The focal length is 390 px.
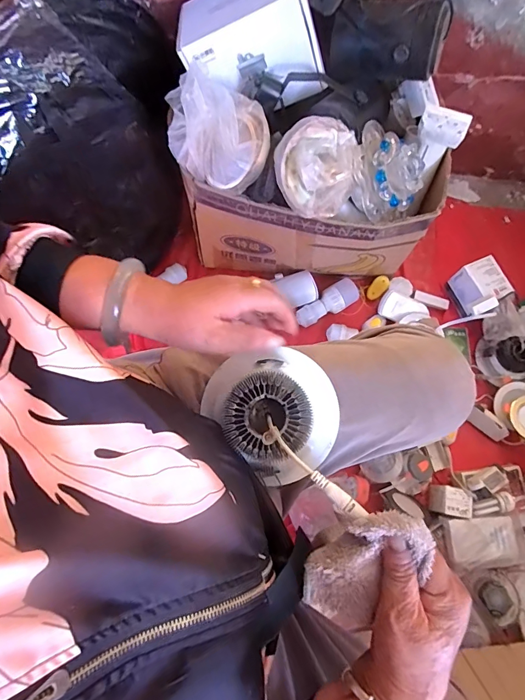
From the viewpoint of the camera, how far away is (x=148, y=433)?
228 mm

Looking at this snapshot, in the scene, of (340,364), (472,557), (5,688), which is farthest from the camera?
(472,557)

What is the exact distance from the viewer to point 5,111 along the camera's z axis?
57.5 cm

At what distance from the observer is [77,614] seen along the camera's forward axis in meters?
0.163

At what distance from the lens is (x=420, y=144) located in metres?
0.642

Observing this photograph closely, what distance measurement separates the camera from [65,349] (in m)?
0.226

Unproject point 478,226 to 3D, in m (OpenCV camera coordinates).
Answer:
(0.539, -0.309, 0.971)

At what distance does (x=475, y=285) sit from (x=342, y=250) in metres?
0.315

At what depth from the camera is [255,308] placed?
13.11 inches

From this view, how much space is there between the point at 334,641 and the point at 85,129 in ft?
2.635

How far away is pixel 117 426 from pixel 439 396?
0.294m

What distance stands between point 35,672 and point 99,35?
2.607 feet

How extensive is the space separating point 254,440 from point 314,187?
409 mm

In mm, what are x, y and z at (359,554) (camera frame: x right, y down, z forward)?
(69, 145, 276)

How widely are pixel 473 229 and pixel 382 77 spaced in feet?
1.590

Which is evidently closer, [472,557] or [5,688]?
[5,688]

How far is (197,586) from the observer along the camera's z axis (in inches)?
7.97

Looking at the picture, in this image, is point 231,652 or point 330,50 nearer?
point 231,652

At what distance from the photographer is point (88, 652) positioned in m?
0.163

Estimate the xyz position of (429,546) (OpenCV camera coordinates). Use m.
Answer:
(0.112, 0.132, 0.261)

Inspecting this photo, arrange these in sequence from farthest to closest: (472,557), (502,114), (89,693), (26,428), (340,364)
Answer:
1. (502,114)
2. (472,557)
3. (340,364)
4. (26,428)
5. (89,693)

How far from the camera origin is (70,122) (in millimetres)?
641

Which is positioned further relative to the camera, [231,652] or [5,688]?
[231,652]
